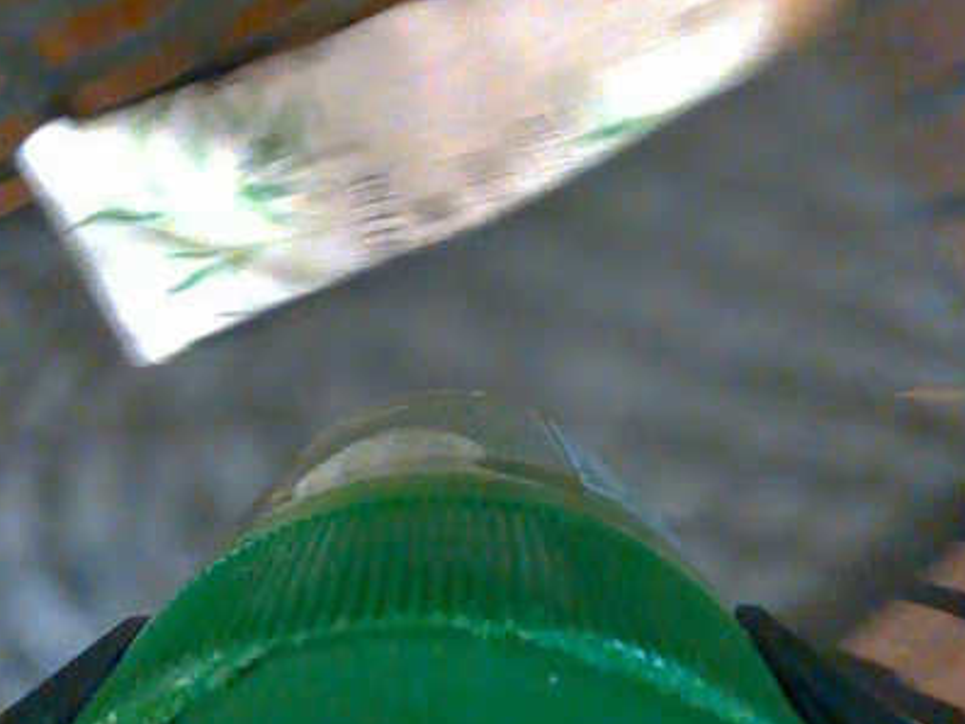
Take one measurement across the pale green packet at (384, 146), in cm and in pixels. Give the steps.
Actual size: about 18.8 cm
Opposite edges: (74, 252), (775, 13)
Apparent size = sqrt((775 - 74)^2 + (252 - 13)^2) = 741 px
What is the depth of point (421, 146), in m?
0.196
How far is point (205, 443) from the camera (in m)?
0.219
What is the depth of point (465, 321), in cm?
23.4
